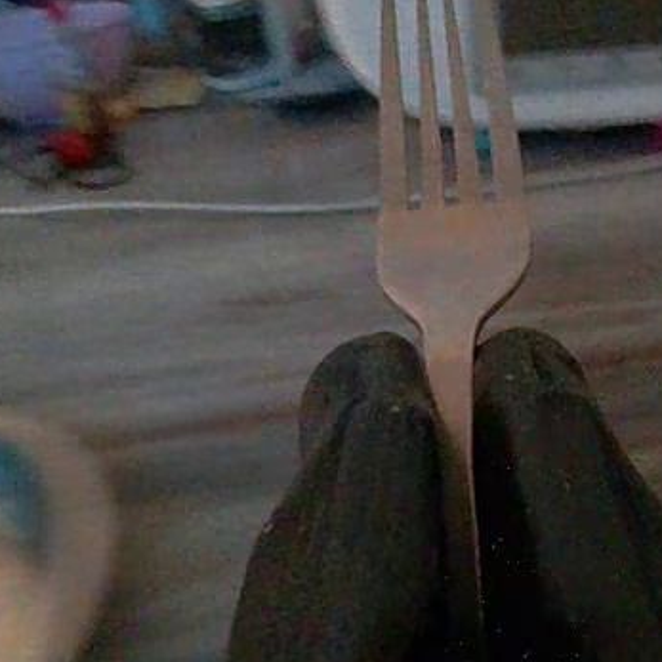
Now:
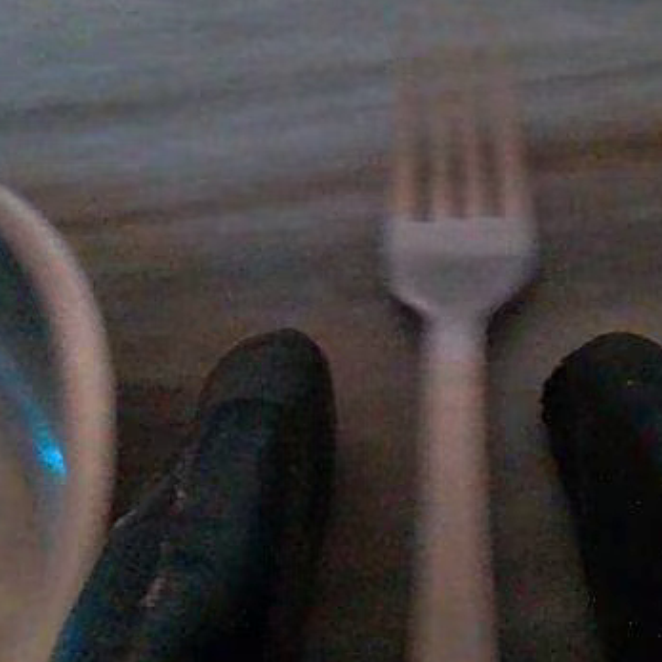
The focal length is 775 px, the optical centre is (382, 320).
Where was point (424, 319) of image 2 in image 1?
moved
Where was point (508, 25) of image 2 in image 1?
[266, 345]
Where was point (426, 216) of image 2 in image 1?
moved
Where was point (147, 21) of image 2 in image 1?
[54, 337]
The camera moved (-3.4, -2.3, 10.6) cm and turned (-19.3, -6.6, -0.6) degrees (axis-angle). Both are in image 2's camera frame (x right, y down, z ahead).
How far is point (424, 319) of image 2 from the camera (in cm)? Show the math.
Match in image 1: it moved, so can't triangulate
Depth ≈ 11.1 cm
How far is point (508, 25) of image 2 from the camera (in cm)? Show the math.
Match in image 1: (266, 345)
Lens distortion: small
Corrected for the turn = (266, 345) rotated by (19.3, 6.6, 0.6) degrees = (355, 76)
Disparity in x = 355 - 508 = -153 px
Pixels from centre = 355 - 382 = -27 px
Depth = (focal length · move right - pixels from centre · move ahead) / disparity = (775 · (-3.4) - (-27) · 10.6) / (-153) = (-2635 - (-286.2)) / (-153) = -2348.8 / (-153) = 15.4 cm
